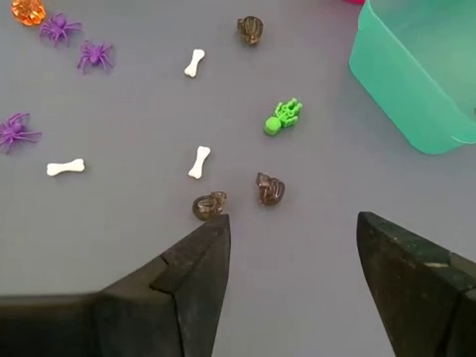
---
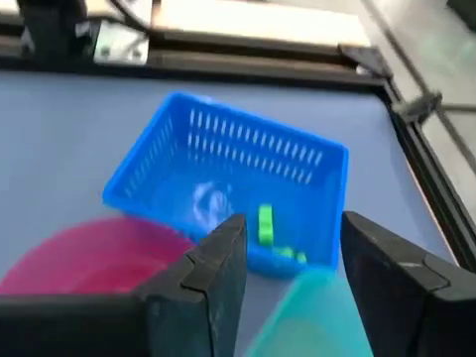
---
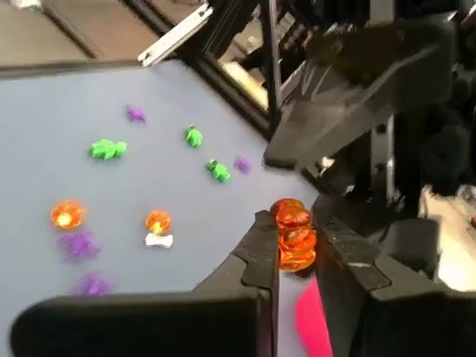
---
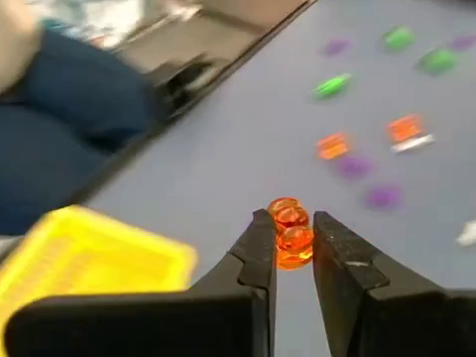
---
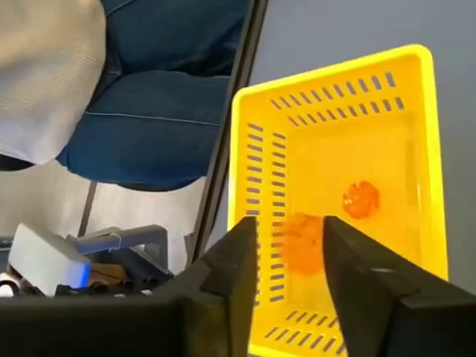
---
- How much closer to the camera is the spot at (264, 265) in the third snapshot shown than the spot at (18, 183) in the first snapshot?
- 6.7 inches.
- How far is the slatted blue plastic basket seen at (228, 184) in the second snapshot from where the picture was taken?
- 11.3 inches.
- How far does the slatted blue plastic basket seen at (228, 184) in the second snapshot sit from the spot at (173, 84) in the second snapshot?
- 5.5 inches.
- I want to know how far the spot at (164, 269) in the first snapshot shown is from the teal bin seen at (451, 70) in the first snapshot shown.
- 12.1 inches.
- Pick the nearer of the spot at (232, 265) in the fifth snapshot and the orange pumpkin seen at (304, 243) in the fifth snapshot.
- The spot at (232, 265) in the fifth snapshot.
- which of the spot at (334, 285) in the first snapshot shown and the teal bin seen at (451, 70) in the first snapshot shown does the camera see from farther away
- The teal bin seen at (451, 70) in the first snapshot shown.
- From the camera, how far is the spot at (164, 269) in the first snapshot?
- 2.7 inches.
